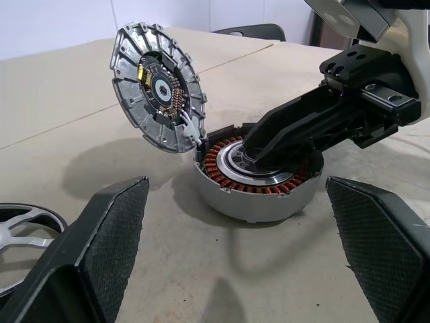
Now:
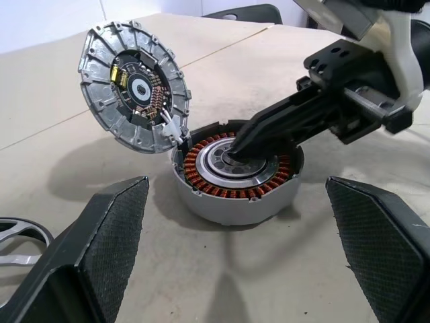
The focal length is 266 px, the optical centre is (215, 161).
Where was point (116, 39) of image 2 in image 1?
[142, 40]
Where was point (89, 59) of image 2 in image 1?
[120, 57]
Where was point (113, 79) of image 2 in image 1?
[139, 78]
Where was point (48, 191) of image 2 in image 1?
[61, 184]
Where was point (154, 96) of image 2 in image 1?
[174, 97]
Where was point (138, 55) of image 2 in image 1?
[159, 57]
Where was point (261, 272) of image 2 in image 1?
[271, 265]
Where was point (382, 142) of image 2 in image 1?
[386, 151]
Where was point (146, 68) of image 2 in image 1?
[166, 70]
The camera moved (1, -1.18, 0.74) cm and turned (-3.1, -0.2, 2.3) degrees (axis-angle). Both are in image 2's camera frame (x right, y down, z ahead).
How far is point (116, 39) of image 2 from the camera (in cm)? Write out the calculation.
In image 1: (142, 40)
Lens distortion: small
Corrected for the turn = (142, 40) rotated by (3.1, 0.2, -2.3) degrees = (136, 25)
Disparity in x = 136 - 116 = 20 px
Pixels from centre = 136 - 215 = -79 px
Depth = (focal length * move right - pixels from centre * move ahead) / disparity = (266 * 1 - (-79) * 0.74) / 20 = (266 - (-58.46)) / 20 = 324.46 / 20 = 16.2 cm
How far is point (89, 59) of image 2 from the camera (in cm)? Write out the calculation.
In image 1: (120, 57)
Lens distortion: small
Corrected for the turn = (120, 57) rotated by (3.1, 0.2, -2.3) degrees = (114, 44)
Disparity in x = 114 - 89 = 25 px
Pixels from centre = 114 - 215 = -101 px
Depth = (focal length * move right - pixels from centre * move ahead) / disparity = (266 * 1 - (-101) * 0.74) / 25 = (266 - (-74.74)) / 25 = 340.74 / 25 = 13.6 cm
